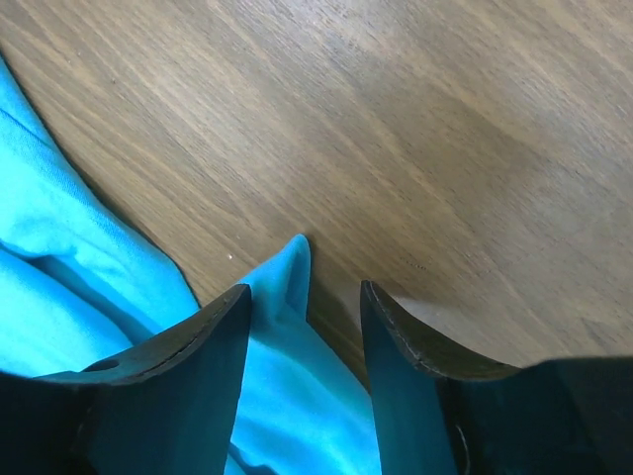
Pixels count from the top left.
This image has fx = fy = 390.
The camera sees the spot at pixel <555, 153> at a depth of 122 mm.
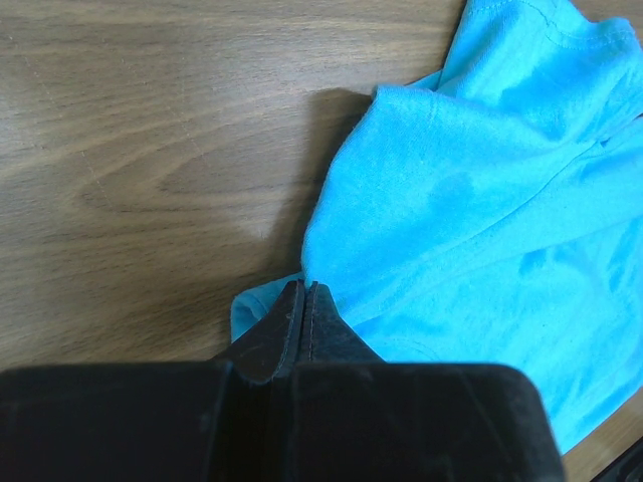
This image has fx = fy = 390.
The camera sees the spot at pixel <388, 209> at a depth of 166 mm.
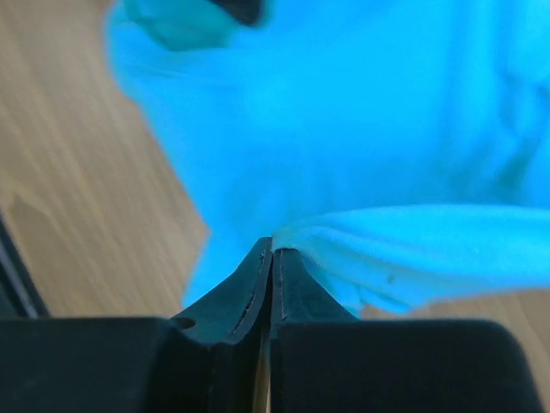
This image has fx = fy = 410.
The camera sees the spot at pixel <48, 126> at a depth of 270 mm.
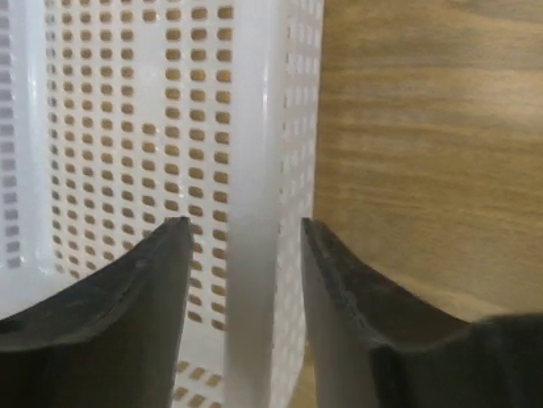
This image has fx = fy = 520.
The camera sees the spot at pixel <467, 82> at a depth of 187 mm.
